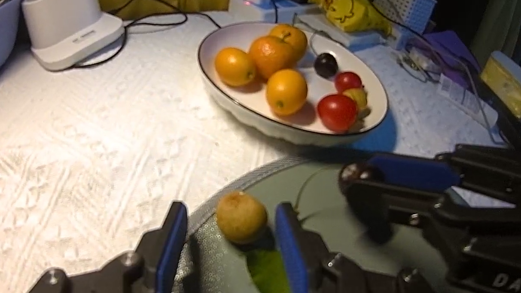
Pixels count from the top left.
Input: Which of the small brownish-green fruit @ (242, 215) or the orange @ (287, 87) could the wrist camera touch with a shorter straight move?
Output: The small brownish-green fruit.
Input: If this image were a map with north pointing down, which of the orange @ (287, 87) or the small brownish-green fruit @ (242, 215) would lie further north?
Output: The small brownish-green fruit.
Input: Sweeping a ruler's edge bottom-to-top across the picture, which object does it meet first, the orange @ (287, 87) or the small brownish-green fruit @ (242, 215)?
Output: The small brownish-green fruit.
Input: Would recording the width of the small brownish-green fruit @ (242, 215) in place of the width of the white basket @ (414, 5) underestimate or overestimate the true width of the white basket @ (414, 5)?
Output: Underestimate.
